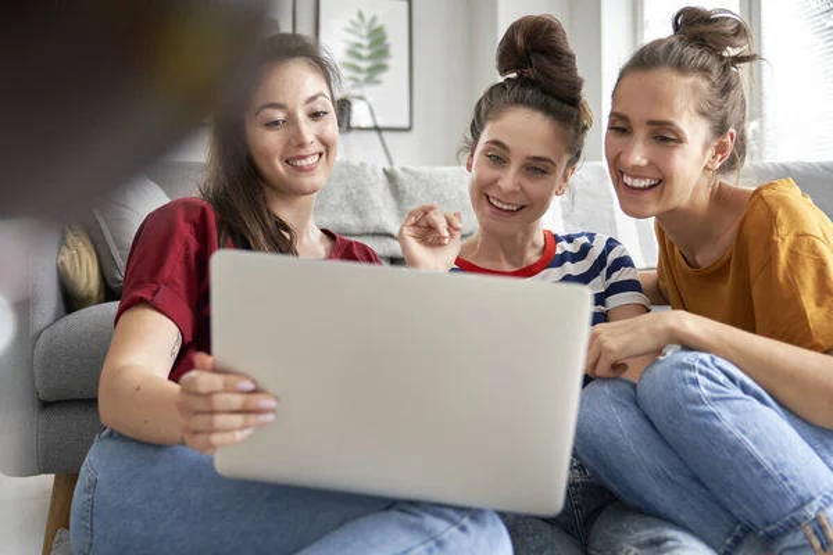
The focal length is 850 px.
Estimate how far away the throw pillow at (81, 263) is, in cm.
203.3
